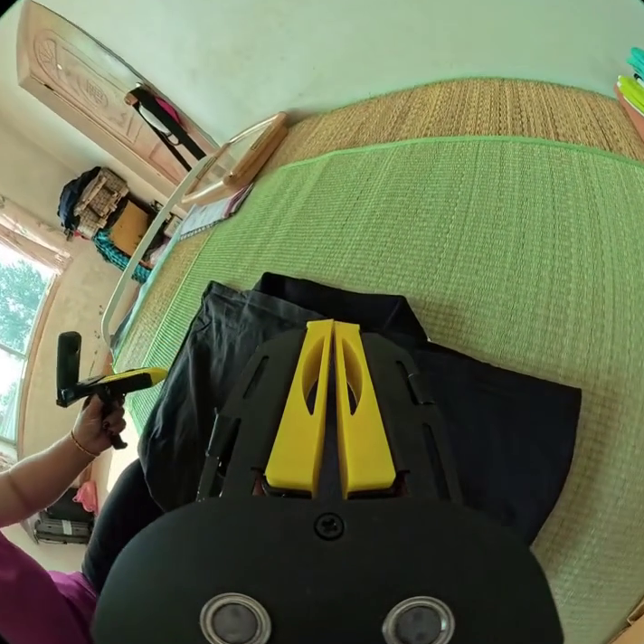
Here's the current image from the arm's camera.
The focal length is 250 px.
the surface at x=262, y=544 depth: 0.04 meters
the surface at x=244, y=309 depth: 0.33 meters
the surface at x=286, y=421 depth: 0.07 meters
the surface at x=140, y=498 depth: 0.30 meters
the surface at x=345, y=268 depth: 0.30 meters
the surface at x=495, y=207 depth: 0.23 meters
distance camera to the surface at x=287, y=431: 0.07 meters
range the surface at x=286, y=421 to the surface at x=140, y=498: 0.47 meters
